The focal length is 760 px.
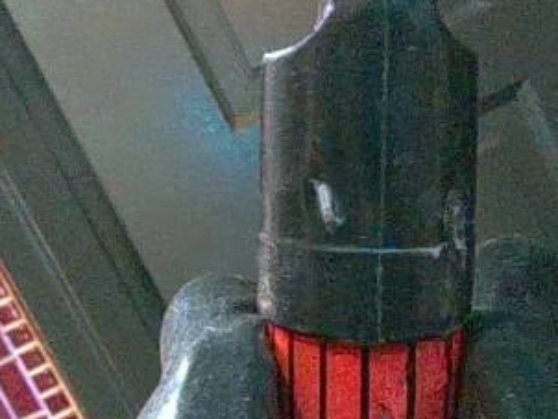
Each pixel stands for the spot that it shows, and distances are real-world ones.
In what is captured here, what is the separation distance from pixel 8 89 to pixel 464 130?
0.629 metres

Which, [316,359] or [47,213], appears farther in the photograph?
[47,213]

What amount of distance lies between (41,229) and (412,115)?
0.605 m

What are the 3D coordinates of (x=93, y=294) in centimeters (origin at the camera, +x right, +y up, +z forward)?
(-15.7, -7.2, 63.9)

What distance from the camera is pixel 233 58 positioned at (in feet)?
2.210

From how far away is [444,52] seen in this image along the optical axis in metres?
0.070

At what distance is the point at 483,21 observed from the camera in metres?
0.697

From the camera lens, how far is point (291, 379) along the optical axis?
3.00 inches

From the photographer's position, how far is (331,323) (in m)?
0.073

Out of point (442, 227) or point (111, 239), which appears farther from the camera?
point (111, 239)

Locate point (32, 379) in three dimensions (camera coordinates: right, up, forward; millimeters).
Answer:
(-210, -145, 639)

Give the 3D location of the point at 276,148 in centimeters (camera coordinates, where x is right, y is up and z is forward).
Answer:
(0.0, 0.6, 7.5)

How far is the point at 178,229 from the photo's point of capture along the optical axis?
0.658m

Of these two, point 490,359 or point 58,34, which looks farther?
point 58,34

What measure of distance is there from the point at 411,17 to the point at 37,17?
648 millimetres

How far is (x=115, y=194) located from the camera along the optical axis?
65.6cm

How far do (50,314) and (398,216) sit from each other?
1.967 ft

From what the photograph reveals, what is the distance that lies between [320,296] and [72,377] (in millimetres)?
593

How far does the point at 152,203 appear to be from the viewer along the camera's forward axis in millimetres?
659

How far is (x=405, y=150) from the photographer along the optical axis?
0.070 metres
